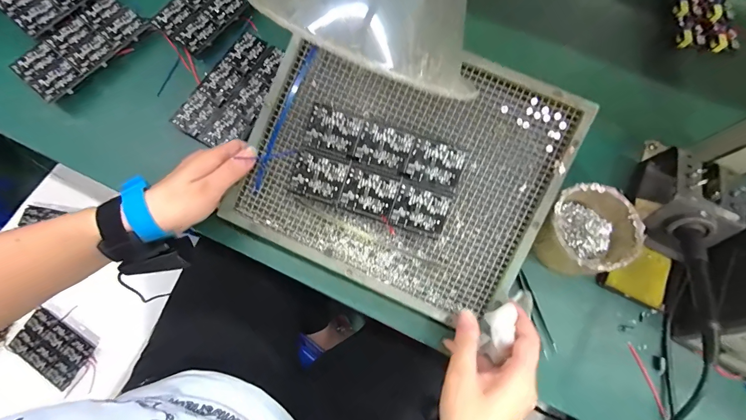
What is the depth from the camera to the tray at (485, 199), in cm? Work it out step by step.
Opposite edges: (266, 94), (546, 219)
Actual span across the view ≈ 30.5 cm
Span in the image = √((546 - 266)² + (219 - 94)²) = 307 px
Focal length ≈ 340 px
Distance from the camera = focal length × actual span / span in the image = 340 × 30.5 / 307 = 33.8 cm
